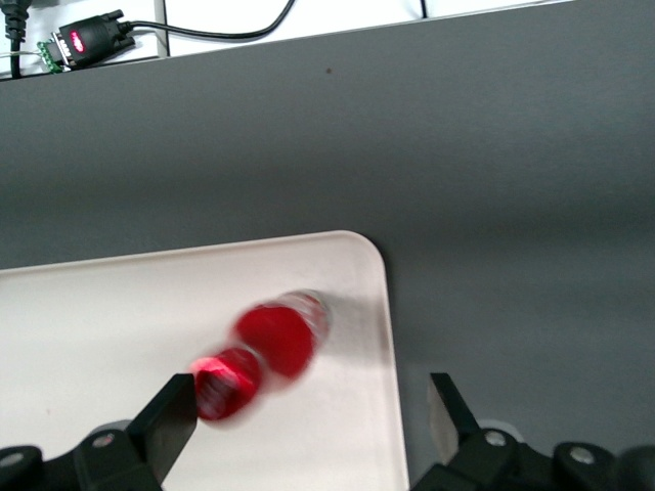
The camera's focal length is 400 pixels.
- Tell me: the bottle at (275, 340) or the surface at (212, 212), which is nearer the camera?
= bottle at (275, 340)
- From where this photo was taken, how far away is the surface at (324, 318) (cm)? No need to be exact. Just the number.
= 33
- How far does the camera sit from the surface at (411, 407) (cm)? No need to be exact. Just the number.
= 32
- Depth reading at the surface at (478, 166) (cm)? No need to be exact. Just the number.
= 33
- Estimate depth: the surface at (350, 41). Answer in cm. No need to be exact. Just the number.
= 34
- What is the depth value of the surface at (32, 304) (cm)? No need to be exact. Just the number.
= 34
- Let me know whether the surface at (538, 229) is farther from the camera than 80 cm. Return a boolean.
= false
